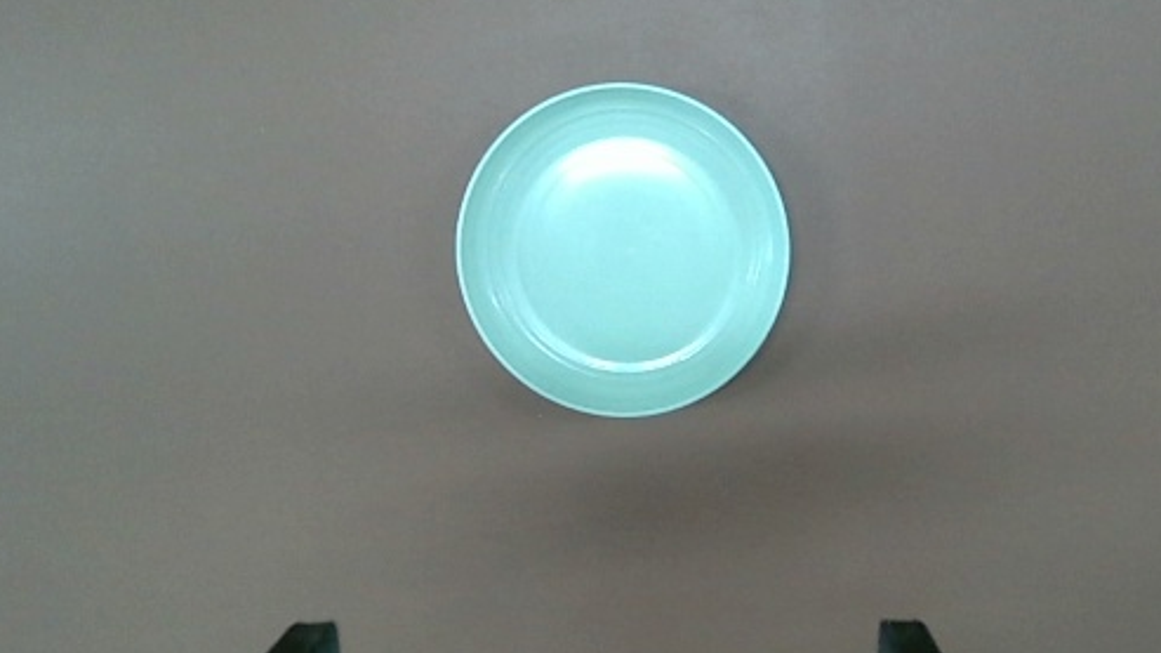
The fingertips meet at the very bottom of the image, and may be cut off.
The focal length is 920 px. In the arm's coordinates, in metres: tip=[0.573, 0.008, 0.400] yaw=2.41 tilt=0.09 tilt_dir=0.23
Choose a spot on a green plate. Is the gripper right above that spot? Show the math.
Green plate: at (622, 220)
Where the gripper would land: (686, 292)
Gap right in the image ~ -0.037 m
Gap up in the image ~ 0.043 m
Image right, in the arm's axes = (cos(yaw), sin(yaw)) = (cos(2.41), sin(2.41)) = (-0.744, 0.668)
Image up, in the arm's axes = (-sin(yaw), cos(yaw)) = (-0.668, -0.744)
Move = gap right * image right + gap up * image up = -0.037 * (-0.744, 0.668) + 0.043 * (-0.668, -0.744) = (-0.001, -0.057) m
Goal = tip + move = (0.573, 0.008) + (-0.001, -0.057) = (0.572, -0.049) m
Length of the move = sqrt((-0.001)**2 + (-0.057)**2) = 0.057 m
Lined up (within 0.02 m)? 0.057 >= 0.02, so no
